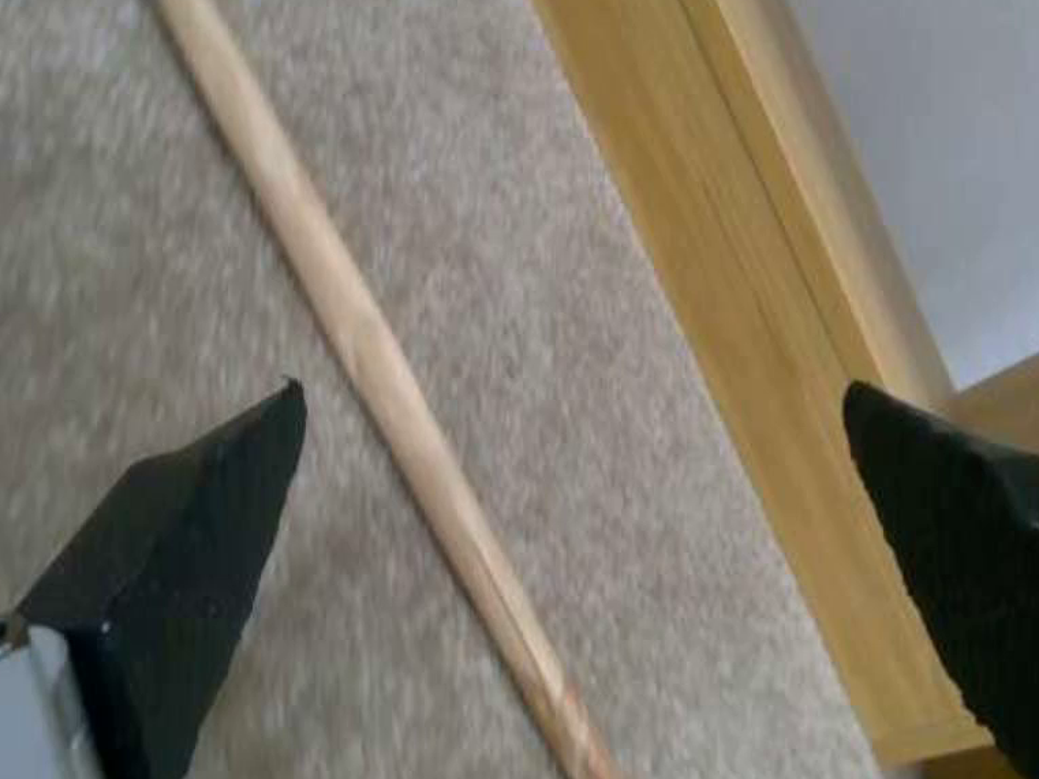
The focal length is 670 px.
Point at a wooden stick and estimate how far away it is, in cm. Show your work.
Pixel: (343, 303)
Edges: (356, 388), (406, 361)
Apparent size = √((406 − 356)² + (388 − 361)²) = 57 px
True size ≈ 1.8 cm
Depth = focal length × true size ÷ apparent size = 670 × 1.8 ÷ 57 = 21.2 cm
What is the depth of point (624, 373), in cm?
36.0
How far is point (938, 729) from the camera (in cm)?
42.1
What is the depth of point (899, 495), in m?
0.11
